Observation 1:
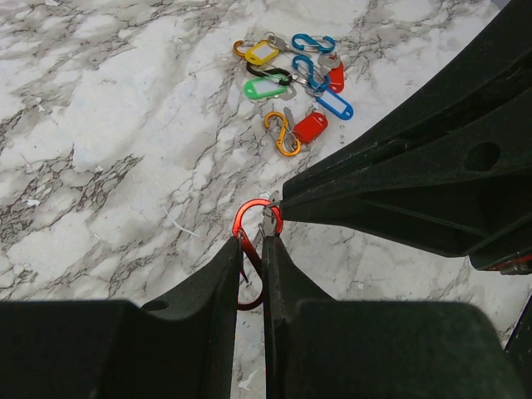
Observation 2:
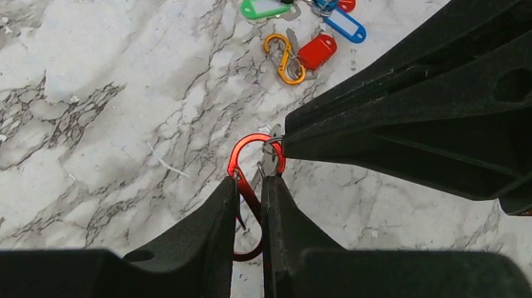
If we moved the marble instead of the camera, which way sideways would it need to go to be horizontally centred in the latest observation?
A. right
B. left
A. right
